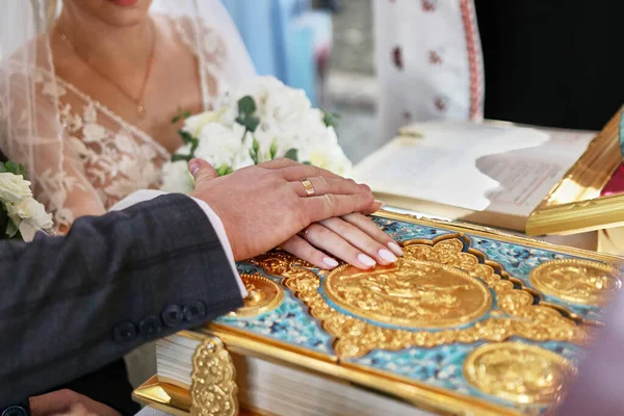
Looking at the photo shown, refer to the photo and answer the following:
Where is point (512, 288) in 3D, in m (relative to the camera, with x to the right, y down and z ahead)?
(0.21, 0.08, 0.66)

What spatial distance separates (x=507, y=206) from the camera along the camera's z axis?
0.97 m

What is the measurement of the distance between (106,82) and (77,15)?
0.14 meters

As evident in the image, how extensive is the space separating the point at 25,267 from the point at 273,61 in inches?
86.4

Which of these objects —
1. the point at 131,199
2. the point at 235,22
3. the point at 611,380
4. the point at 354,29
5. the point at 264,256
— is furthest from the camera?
the point at 354,29

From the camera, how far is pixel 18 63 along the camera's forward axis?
39.8 inches

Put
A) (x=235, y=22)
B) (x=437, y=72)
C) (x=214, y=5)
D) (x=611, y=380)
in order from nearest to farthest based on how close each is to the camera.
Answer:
(x=611, y=380) → (x=214, y=5) → (x=437, y=72) → (x=235, y=22)

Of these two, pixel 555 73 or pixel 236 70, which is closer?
pixel 236 70

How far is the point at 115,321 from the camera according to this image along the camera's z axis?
616mm

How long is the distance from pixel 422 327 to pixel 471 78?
1144mm

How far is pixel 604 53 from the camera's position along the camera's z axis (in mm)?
1770

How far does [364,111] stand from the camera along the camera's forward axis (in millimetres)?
3928

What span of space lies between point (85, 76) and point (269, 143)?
437 millimetres

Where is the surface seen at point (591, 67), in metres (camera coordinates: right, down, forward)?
(0.80, -0.41, 1.80)

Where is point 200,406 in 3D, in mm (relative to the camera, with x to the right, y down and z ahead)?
(-110, 196, 618)

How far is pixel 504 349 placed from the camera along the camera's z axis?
1.81 feet

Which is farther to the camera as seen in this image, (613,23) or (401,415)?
(613,23)

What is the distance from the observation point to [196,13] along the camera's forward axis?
1.35 m

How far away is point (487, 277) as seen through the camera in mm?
680

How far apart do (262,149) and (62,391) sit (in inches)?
18.8

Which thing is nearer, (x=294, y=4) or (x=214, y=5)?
(x=214, y=5)

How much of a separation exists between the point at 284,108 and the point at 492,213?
39 centimetres

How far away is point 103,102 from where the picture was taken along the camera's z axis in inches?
48.8
